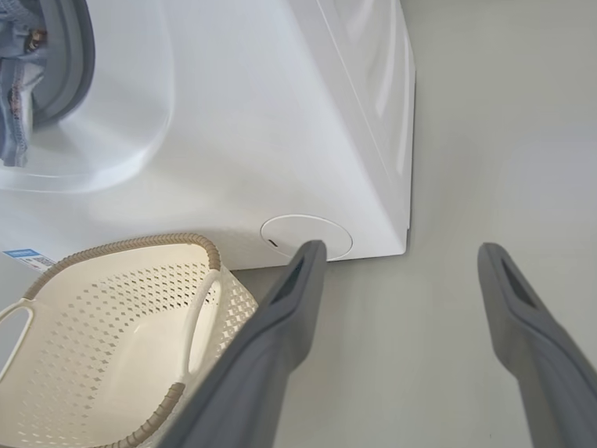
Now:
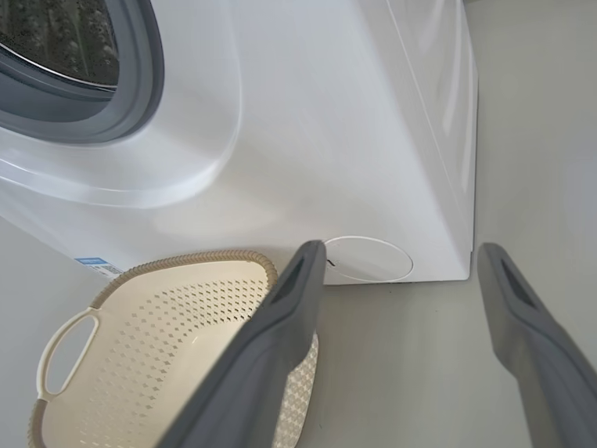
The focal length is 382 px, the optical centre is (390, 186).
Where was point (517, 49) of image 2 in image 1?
[452, 40]
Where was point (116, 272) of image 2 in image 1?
[49, 263]
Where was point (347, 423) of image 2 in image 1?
[291, 393]
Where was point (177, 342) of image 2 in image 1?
[118, 332]
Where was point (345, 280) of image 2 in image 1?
[288, 260]
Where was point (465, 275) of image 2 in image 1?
[401, 250]
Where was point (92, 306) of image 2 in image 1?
[26, 297]
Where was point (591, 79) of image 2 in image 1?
[517, 68]
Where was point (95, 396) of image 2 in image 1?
[33, 389]
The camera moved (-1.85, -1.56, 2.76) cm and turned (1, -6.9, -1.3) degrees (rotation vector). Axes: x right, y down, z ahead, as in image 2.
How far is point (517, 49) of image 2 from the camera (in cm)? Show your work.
In image 1: (452, 40)
Lens distortion: small
Corrected for the turn = (452, 40) rotated by (-1, 6.9, 1.3) degrees = (503, 46)
Shift in x = 503 - 517 = -14 px
Pixels from centre = 503 - 390 = 113 px
Depth = (focal length * move right - pixels from centre * move ahead) / shift = (382 * (-1.85) - 113 * 2.76) / (-14) = (-706.7 - 311.88) / (-14) = -1018.58 / (-14) = 72.8 cm
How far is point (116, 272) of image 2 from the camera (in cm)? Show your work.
In image 1: (49, 263)
Lens distortion: too large to triangulate
Depth ≈ 58.4 cm
